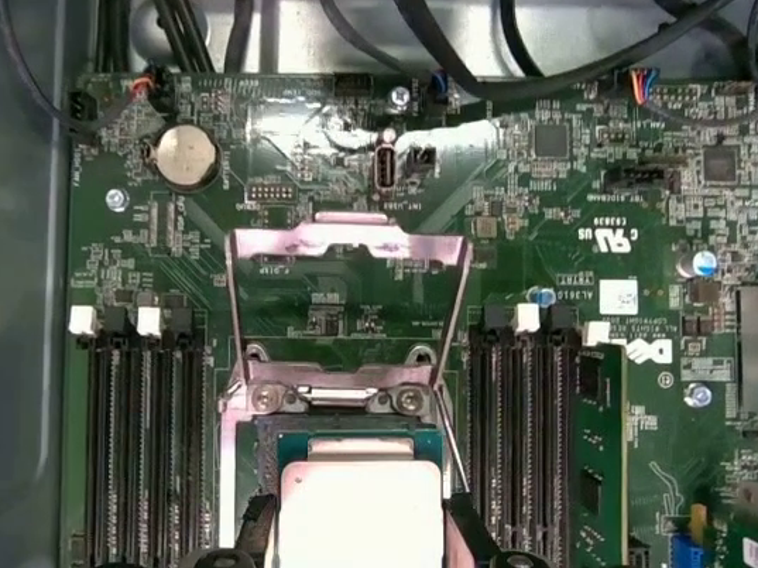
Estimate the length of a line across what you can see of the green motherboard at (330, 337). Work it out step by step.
Physical size: about 21.8 cm
Edge pixels: (71, 330), (742, 349)
Apparent size = sqrt((742 - 71)^2 + (349 - 330)^2) = 671 px
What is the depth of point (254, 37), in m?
0.206
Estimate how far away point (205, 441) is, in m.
0.182
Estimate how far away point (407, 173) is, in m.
0.188
